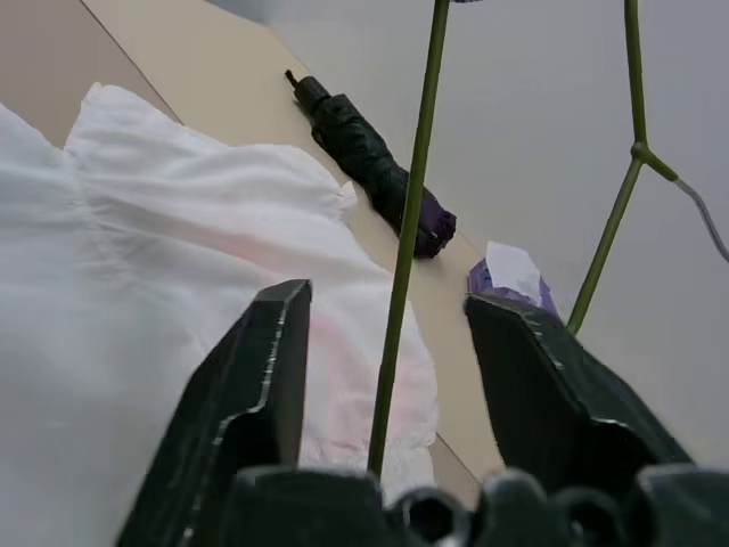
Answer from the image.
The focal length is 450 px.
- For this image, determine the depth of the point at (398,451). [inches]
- Approximately 10.3 in.
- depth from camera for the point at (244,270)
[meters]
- Approximately 0.295 m.
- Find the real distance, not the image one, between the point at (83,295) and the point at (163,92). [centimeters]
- Approximately 28.3 cm.
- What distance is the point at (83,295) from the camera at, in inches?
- Approximately 8.3 in.
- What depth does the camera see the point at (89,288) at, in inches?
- Approximately 8.5 in.
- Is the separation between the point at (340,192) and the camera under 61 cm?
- Yep.
